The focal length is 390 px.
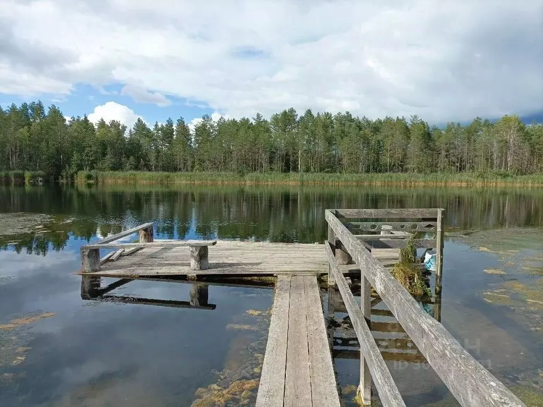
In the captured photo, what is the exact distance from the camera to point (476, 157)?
243 feet

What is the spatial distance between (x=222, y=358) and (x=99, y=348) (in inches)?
77.5

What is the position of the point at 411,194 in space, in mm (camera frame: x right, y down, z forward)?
(13721, -836, 38676)

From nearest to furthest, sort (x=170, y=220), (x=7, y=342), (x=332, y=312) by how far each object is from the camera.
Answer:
1. (x=7, y=342)
2. (x=332, y=312)
3. (x=170, y=220)

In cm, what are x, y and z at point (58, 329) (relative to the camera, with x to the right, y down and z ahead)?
(-367, 216, 676)

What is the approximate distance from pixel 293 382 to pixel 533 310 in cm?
595

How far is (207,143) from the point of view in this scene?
73483 millimetres

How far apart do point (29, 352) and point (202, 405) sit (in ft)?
10.2

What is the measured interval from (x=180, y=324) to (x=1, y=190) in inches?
1726

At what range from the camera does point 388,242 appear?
8.75 meters

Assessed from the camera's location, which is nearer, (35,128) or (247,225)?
(247,225)

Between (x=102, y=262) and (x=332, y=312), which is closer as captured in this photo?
(x=332, y=312)

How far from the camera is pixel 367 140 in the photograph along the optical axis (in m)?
76.5

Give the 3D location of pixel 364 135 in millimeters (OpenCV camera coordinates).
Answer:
(17857, -13102, 75713)

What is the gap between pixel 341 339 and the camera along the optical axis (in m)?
6.30

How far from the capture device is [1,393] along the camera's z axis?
4773 millimetres

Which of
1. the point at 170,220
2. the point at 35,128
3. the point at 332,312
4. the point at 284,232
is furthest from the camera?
the point at 35,128

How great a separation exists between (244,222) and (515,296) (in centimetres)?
1361

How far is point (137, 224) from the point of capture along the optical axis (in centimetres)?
1938

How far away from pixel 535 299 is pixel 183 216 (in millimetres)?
17578

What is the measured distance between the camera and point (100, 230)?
687 inches

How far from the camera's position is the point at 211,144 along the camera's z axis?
71.7 metres

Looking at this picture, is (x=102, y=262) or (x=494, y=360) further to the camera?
(x=102, y=262)
